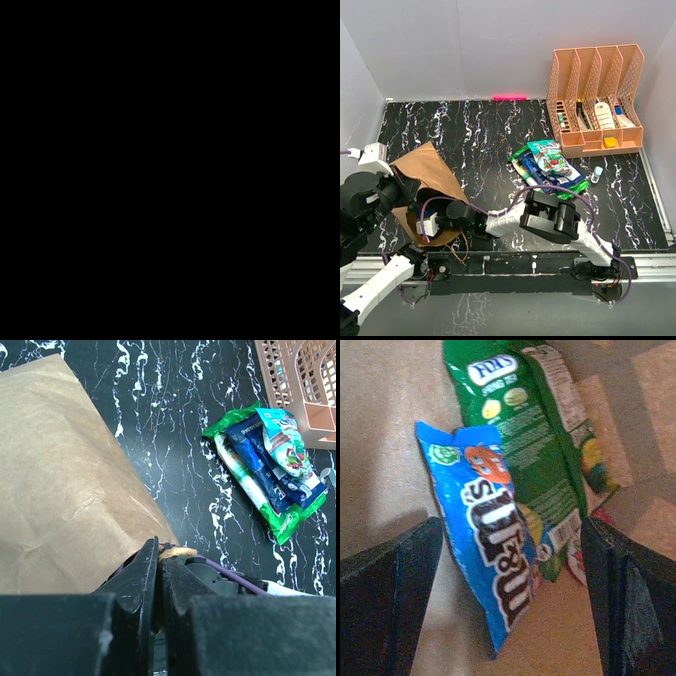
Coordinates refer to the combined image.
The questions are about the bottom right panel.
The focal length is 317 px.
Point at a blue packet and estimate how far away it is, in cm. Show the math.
Pixel: (488, 524)
Opposite edges: (454, 432), (518, 617)
Size in the image = sqrt((518 - 454)^2 + (617 - 432)^2) = 196 px
Physical size ≈ 11.0 cm
Distance from the camera = focal length * physical size / size in the image = 317 * 11.0 / 196 = 17.8 cm
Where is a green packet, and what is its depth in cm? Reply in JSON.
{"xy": [524, 427], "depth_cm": 21.6}
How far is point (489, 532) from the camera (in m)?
0.17
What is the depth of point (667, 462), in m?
0.26
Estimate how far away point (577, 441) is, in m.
0.25
